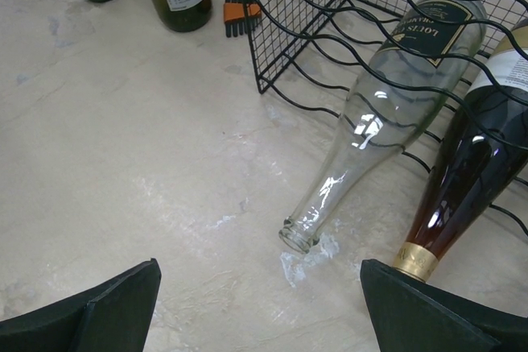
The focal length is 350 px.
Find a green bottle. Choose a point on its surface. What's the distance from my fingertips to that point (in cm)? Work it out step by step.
Where the fingertips would meet: at (259, 267), depth ≈ 14.6 cm
Green bottle: at (175, 11), depth ≈ 42.5 cm
Ahead = object depth - fingertip depth = 42.5 - 14.6 = 27.9 cm
Right of the fingertips ≈ -10.8 cm
Down from the fingertips ≈ -24.3 cm
Distance = sqrt(ahead^2 + right^2 + down^2) = sqrt(27.9^2 + (-10.8)^2 + (-24.3)^2) = 38.5 cm
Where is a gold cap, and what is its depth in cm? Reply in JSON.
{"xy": [416, 261], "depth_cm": 27.0}
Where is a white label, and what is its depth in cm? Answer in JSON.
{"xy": [516, 73], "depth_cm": 29.9}
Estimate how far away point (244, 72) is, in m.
0.42
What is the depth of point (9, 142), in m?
0.41
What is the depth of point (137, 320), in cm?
11.8
